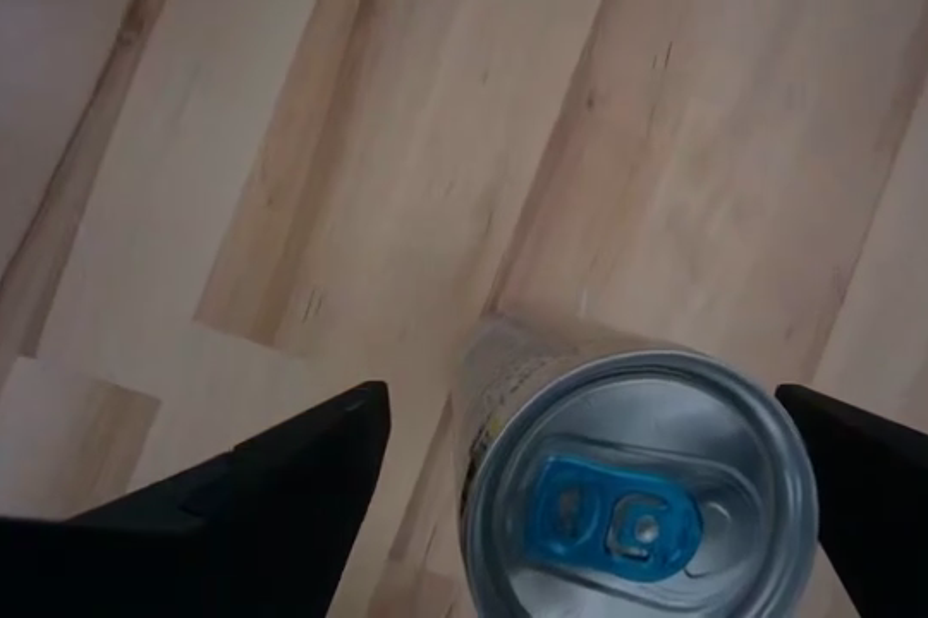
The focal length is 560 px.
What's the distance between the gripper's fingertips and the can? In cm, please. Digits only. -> 3.0
